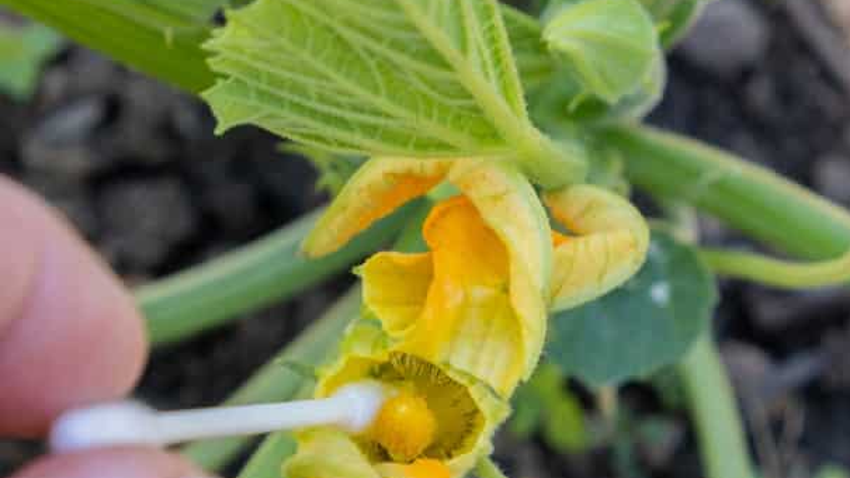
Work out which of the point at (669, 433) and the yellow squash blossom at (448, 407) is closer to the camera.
yellow squash blossom at (448, 407)
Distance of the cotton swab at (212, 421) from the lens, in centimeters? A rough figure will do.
42
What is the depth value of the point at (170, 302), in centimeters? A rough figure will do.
61
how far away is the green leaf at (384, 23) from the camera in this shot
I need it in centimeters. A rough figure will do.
42
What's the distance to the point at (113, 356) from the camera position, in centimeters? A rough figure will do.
45
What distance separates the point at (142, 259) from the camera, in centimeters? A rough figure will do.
75
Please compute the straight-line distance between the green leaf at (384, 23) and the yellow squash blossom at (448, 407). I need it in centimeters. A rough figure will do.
8
